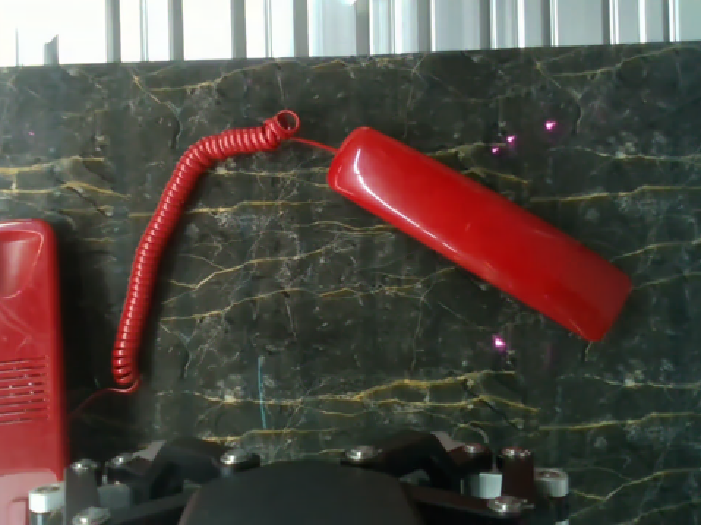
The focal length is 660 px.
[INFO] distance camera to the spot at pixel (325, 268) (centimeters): 42.2
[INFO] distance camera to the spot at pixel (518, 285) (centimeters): 39.7
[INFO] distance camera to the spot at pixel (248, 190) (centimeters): 41.7
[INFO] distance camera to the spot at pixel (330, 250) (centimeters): 42.2
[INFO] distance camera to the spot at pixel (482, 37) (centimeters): 42.9
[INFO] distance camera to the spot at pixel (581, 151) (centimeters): 43.3
